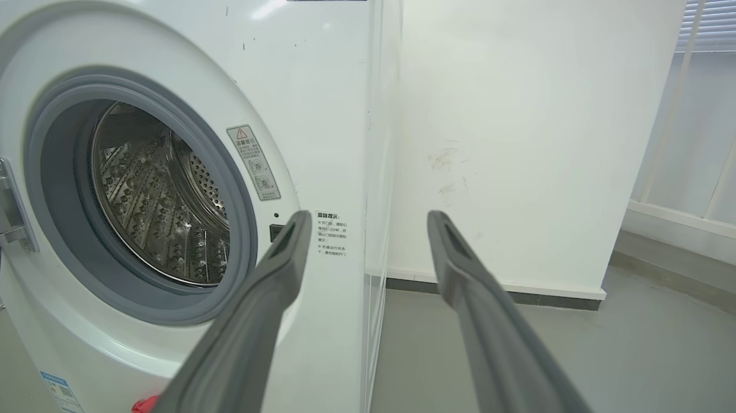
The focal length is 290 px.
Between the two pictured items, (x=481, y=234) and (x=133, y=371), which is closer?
(x=133, y=371)

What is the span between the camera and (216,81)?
0.920ft

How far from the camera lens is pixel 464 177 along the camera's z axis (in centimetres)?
88.3

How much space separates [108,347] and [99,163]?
29.6cm

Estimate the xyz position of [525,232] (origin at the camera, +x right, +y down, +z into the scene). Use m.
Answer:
(0.489, 0.079, 0.904)

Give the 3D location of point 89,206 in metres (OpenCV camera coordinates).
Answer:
(-0.449, 0.001, 0.452)

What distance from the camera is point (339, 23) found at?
9.24 inches

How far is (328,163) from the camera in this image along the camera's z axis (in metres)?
0.276

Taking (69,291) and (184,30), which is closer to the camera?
(184,30)

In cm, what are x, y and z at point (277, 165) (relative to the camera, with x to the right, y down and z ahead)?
(-9.5, -4.3, 30.4)

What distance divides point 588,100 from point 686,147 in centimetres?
76.5

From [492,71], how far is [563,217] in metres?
0.481

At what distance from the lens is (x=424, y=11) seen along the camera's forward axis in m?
0.759

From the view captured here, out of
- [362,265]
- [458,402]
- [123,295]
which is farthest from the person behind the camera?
[458,402]

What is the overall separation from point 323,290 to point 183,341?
26.8 cm

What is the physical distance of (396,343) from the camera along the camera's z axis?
806 millimetres

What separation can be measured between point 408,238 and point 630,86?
735 millimetres

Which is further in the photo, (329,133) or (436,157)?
(436,157)

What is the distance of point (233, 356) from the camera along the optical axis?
0.204ft

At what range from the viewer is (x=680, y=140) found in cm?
111.6

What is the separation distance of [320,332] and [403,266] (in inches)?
27.06

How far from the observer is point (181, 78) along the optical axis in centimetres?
28.6

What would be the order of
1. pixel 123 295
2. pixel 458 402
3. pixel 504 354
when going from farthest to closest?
pixel 458 402
pixel 123 295
pixel 504 354
